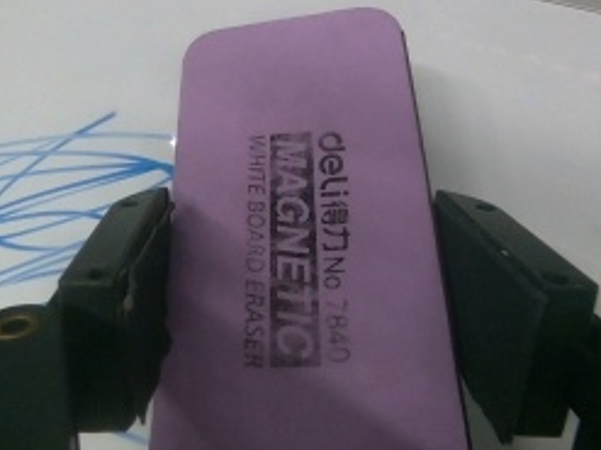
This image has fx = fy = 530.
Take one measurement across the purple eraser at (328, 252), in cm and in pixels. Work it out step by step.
True span ≈ 4.2 cm
Edge pixels: (173, 252), (436, 252)
Span in pixels = 436 - 173 = 263 px
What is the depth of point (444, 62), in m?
0.14
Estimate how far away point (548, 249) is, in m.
0.07
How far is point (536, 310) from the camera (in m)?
0.06
